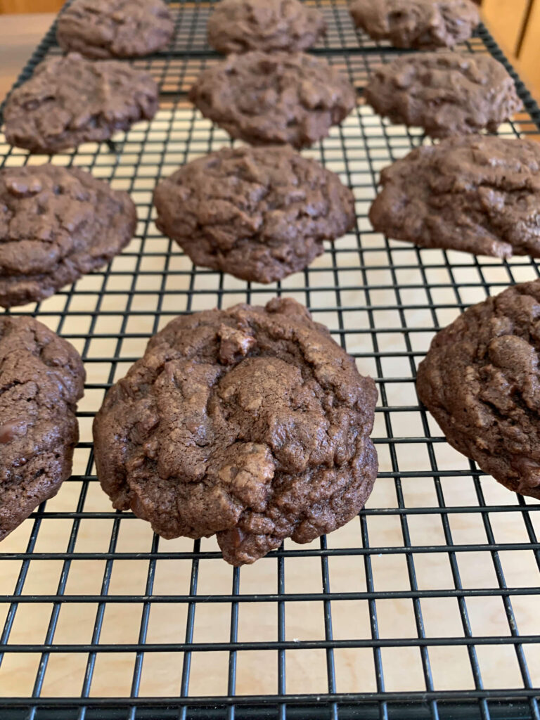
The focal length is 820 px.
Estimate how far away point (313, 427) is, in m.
0.23
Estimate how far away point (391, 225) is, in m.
0.31
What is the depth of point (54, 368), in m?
0.26
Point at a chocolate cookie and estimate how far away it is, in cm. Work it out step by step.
Pixel: (240, 429)
Edge pixels: (95, 443), (372, 419)
Apparent size = √((372 − 95)² + (443 − 419)²) = 278 px
True size ≈ 8.0 cm
Distance = focal length × true size / apparent size = 820 × 8.0 / 278 = 23.6 cm
